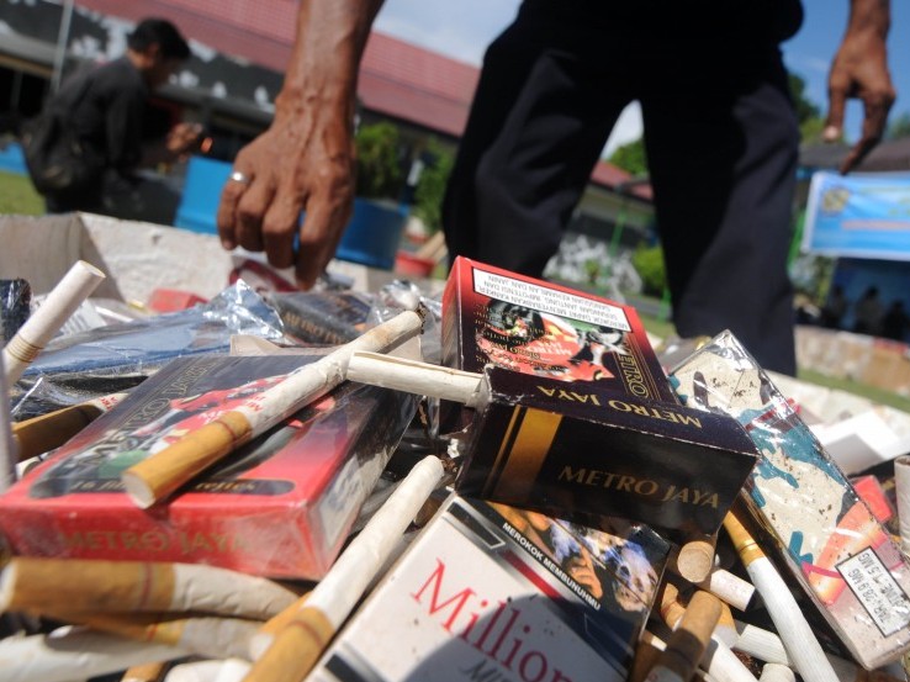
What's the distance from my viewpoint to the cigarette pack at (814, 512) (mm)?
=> Around 202 mm.
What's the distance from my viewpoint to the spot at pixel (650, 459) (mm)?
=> Around 178 mm.
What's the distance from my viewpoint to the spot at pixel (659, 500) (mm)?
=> Around 184 mm.
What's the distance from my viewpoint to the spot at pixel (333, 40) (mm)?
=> Around 267 mm.
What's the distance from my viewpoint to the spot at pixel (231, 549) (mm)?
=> Around 162 mm.
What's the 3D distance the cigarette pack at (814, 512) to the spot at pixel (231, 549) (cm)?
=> They're about 12.4 cm apart.
